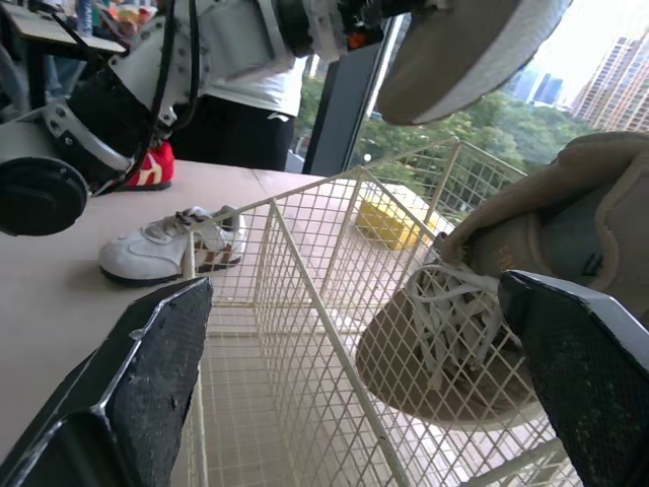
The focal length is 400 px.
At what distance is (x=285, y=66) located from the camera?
0.277m

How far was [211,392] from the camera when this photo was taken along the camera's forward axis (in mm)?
318

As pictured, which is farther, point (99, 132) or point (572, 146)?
point (99, 132)

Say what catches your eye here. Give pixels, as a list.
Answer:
- person (254,92)

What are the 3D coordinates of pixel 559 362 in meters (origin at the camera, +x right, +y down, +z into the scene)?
(0.047, 0.023, 0.077)

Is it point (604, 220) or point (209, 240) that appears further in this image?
point (209, 240)

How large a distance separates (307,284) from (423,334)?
7.6 centimetres

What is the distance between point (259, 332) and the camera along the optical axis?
38.8 centimetres

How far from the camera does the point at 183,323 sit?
8.3 cm

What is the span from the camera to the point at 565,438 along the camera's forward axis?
0.246 ft

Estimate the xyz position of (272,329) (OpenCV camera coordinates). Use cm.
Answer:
(-4.9, 8.0, 38.0)

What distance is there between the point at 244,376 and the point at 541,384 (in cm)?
29.1

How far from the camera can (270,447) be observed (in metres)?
0.289

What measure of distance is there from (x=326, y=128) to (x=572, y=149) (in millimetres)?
1006

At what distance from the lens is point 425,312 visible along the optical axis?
0.236 m

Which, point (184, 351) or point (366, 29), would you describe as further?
point (366, 29)

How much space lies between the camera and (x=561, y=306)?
7.8 centimetres

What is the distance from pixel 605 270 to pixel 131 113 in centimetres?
28.7
